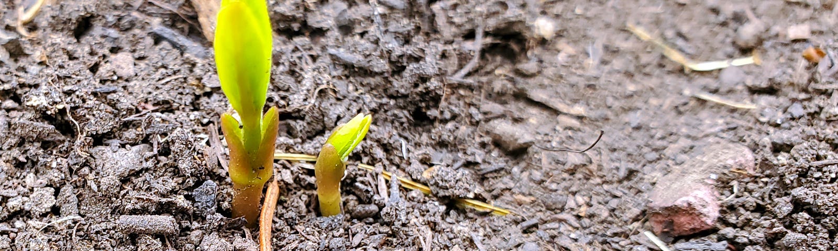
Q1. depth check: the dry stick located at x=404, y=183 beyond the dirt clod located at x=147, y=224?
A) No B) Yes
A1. B

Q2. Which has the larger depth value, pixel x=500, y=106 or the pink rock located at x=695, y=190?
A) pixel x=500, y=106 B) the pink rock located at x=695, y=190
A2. A

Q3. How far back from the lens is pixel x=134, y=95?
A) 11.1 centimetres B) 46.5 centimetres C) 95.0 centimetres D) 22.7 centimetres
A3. D

